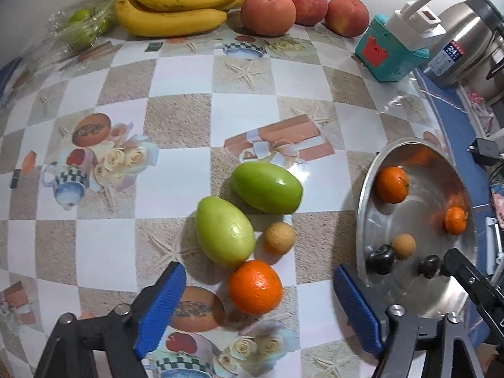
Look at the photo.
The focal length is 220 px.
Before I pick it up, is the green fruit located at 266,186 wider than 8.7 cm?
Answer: no
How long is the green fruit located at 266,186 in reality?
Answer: roughly 5.5 cm
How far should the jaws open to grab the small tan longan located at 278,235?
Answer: roughly 2.5 cm
